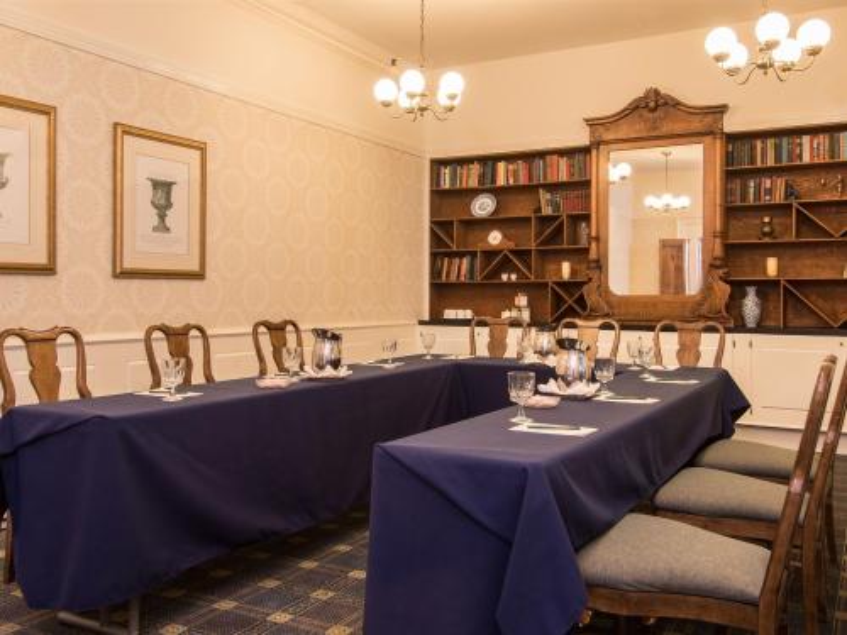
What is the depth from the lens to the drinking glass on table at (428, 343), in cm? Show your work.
Opposite edges: (428, 331), (428, 359)
Physical size parallel to the image plane ≈ 18.3 cm
Apparent size = 359 - 331 = 28 px
Focal length ≈ 810 px
Distance = focal length * physical size / apparent size = 810 * 18.3 / 28 = 529.4 cm
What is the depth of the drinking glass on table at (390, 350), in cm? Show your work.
Opposite edges: (389, 338), (389, 366)
Physical size parallel to the image plane ≈ 16.6 cm
Apparent size = 366 - 338 = 28 px
Distance = focal length * physical size / apparent size = 810 * 16.6 / 28 = 480.2 cm
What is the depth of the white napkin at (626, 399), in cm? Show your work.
Opposite edges: (594, 397), (658, 401)
Physical size parallel to the image plane ≈ 26.1 cm
Apparent size = sqrt((658 - 594)^2 + (401 - 397)^2) = 64 px
Distance = focal length * physical size / apparent size = 810 * 26.1 / 64 = 330.3 cm
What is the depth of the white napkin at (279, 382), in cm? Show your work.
Opposite edges: (255, 380), (298, 380)
Physical size parallel to the image plane ≈ 19.2 cm
Apparent size = 298 - 255 = 43 px
Distance = focal length * physical size / apparent size = 810 * 19.2 / 43 = 361.7 cm
